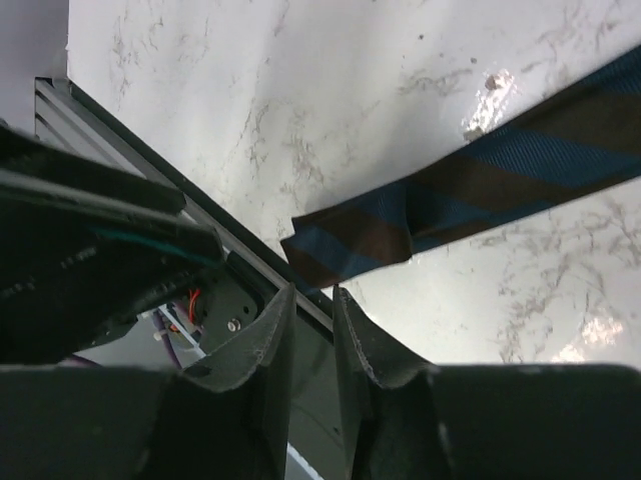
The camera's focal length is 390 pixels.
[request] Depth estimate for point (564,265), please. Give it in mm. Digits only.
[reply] 186
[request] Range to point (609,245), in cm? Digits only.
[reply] 17.3
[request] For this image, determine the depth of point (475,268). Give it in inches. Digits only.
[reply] 8.3
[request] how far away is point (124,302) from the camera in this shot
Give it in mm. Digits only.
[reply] 126
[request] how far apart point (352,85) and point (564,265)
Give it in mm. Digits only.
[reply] 149
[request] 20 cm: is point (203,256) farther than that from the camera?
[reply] No
